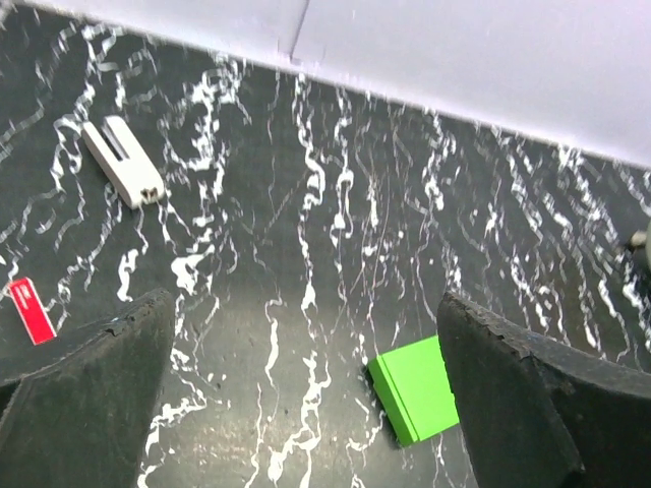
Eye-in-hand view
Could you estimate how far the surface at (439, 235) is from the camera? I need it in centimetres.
56.3 centimetres
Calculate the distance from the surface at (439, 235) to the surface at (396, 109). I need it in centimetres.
22.7 centimetres
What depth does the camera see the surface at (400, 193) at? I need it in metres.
0.579 metres
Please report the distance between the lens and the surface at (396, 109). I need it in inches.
26.6 inches
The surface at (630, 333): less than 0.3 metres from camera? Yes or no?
No
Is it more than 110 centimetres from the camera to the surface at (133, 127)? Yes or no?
No
